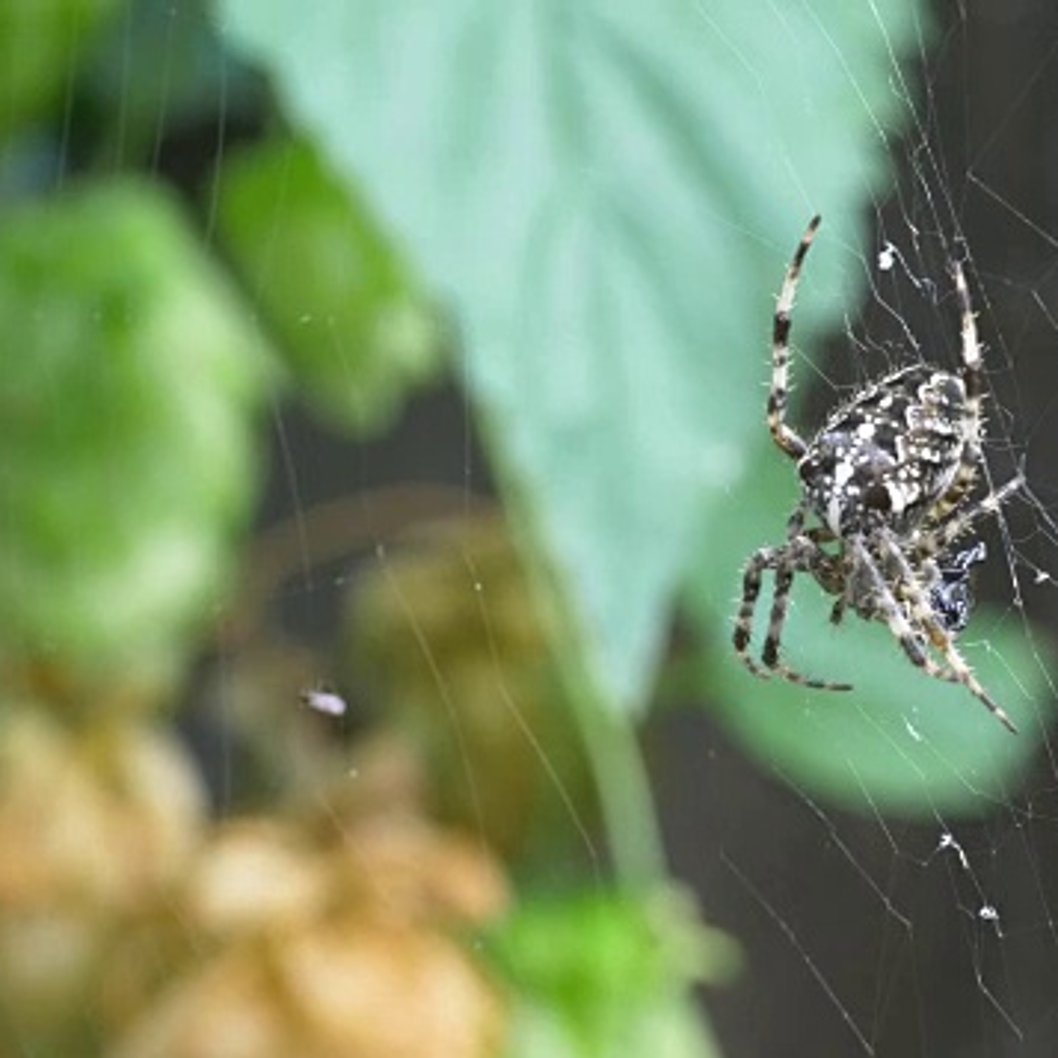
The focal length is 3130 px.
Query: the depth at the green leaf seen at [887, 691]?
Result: 8 inches
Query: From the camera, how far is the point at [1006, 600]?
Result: 8 inches
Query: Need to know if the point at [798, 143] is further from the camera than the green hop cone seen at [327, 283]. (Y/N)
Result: N
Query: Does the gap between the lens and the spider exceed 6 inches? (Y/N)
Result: Y
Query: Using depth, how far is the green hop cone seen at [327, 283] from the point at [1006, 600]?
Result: 2 inches
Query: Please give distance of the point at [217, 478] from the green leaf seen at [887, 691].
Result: 2 inches
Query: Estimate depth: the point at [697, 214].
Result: 6 inches
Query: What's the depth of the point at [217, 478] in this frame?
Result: 7 inches
